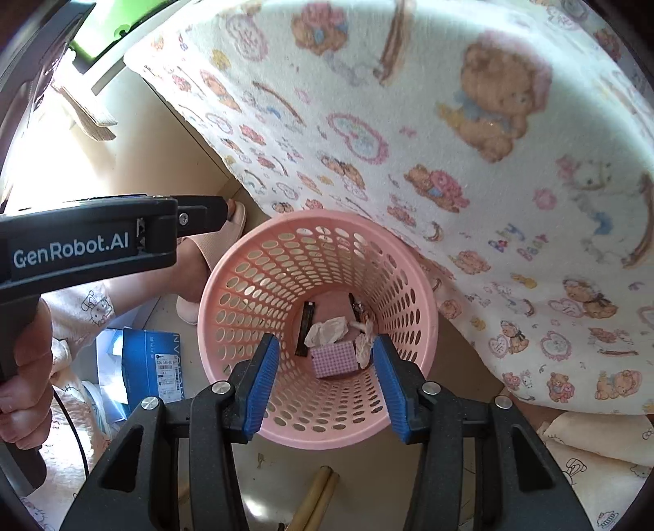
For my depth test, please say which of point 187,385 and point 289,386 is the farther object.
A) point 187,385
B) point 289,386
A

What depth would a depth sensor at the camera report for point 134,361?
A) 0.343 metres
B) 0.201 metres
A

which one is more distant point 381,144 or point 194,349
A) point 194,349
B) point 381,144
A

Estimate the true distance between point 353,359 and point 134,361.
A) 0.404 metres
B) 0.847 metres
A

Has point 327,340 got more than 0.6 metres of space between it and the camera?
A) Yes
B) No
B

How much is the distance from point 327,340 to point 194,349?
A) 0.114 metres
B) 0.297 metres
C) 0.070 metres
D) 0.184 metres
B

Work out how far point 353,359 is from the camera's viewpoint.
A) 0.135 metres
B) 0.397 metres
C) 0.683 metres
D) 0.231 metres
B

